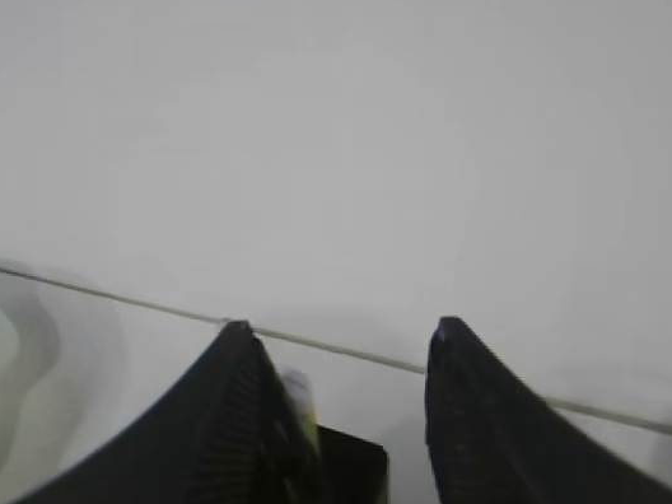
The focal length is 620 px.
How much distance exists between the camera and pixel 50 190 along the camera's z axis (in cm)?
48.4

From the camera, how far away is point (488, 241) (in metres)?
0.40

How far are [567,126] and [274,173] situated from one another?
9.01 inches

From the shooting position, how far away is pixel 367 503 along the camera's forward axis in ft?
0.65

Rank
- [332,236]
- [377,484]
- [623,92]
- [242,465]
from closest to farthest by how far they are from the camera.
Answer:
[242,465], [377,484], [332,236], [623,92]

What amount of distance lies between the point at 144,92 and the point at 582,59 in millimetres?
397

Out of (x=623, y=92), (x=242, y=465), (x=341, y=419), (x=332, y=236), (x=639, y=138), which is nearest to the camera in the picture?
(x=242, y=465)

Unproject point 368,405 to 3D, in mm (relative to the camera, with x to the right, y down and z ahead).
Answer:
(17, 79, 331)

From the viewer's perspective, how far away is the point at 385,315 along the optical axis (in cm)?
37.0

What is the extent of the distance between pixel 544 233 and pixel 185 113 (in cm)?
32.0

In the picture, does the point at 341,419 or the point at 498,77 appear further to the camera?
the point at 498,77

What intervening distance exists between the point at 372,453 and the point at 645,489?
146 mm

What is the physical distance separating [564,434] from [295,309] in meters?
0.30

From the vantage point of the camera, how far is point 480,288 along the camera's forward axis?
37.6 centimetres

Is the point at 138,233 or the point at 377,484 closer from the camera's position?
the point at 377,484

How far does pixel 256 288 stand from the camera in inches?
15.52

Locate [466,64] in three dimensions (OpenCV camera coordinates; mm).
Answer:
(118, -170, 555)

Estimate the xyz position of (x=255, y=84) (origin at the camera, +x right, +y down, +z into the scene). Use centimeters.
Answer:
(-7.4, -15.4, 56.6)

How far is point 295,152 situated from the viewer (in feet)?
1.60

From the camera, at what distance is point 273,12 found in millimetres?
670

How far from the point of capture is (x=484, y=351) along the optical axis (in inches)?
3.96

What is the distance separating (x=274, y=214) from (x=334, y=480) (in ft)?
0.85

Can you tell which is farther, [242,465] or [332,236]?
[332,236]
